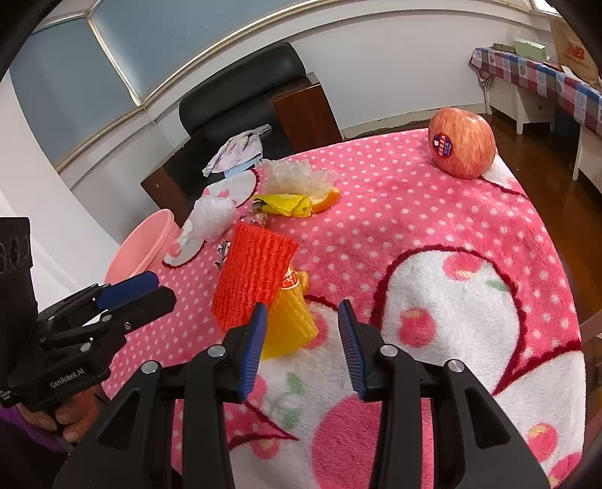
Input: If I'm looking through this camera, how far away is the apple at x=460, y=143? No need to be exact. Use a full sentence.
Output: The distance between the lens and the apple at x=460, y=143 is 170 millimeters.
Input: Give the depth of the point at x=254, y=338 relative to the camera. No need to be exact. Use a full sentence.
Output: The distance between the camera and the point at x=254, y=338 comes out to 91 millimeters.
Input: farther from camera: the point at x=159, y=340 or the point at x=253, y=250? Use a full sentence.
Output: In this photo, of the point at x=159, y=340 and the point at x=253, y=250, the more distant one is the point at x=159, y=340.
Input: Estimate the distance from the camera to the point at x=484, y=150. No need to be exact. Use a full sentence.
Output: The photo places the point at x=484, y=150 at a depth of 162 millimeters.
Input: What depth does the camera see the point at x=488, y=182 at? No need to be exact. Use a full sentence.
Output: The camera sees the point at x=488, y=182 at a depth of 178 millimeters.
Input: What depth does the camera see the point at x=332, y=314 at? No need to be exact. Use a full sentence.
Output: By my estimate, the point at x=332, y=314 is 176 millimeters from the camera.
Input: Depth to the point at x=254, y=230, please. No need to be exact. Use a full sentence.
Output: The distance between the camera and the point at x=254, y=230 comes out to 167 millimeters.
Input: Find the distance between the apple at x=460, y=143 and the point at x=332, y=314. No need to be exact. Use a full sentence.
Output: As the crow flies, the apple at x=460, y=143 to the point at x=332, y=314 is 202 millimeters.
